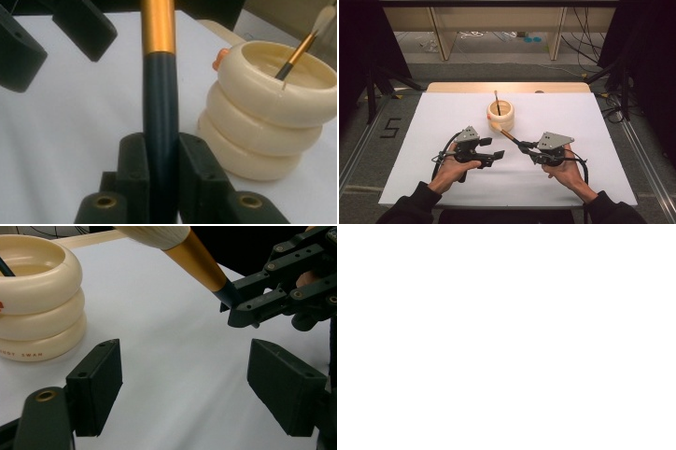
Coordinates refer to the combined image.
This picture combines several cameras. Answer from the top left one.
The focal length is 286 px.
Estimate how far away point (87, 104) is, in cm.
31.4
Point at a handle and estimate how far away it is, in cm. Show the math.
Position in the image: (160, 131)
Edge pixels: (145, 138), (179, 136)
Size in the image = sqrt((179 - 145)^2 + (138 - 136)^2) = 34 px
Physical size: about 1.0 cm
Distance = focal length * physical size / size in the image = 286 * 1.0 / 34 = 8.4 cm
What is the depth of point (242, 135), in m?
0.237
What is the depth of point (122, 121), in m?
0.303
